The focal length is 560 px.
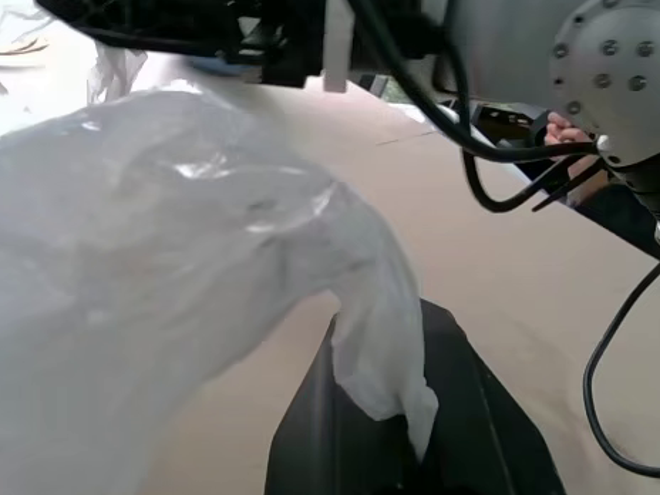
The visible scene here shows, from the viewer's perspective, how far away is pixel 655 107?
20.3 cm

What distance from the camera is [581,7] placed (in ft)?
0.65

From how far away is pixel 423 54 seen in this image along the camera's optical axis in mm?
216

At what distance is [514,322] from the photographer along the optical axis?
1.216ft

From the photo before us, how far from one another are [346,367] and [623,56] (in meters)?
0.18

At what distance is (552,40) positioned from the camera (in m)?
0.21

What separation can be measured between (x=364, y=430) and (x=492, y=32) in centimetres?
18.8

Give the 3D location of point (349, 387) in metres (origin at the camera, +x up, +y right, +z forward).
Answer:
(-0.016, 0.002, 0.065)

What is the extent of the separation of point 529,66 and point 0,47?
402mm

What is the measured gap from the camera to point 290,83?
0.727ft

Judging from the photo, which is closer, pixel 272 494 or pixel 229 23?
pixel 272 494

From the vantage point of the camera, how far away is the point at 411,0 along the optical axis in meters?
0.21

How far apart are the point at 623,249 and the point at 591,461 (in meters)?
0.33

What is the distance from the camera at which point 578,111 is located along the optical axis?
0.711 ft

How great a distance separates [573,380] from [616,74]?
20.4cm

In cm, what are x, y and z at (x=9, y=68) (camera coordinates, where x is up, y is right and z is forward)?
(13.0, -23.3, 41.2)

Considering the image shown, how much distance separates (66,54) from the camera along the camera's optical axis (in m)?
0.47

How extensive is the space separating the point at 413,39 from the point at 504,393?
175 mm

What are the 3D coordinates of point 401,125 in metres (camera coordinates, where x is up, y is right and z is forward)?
(0.140, 0.083, 0.657)

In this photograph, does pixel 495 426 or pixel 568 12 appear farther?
pixel 568 12
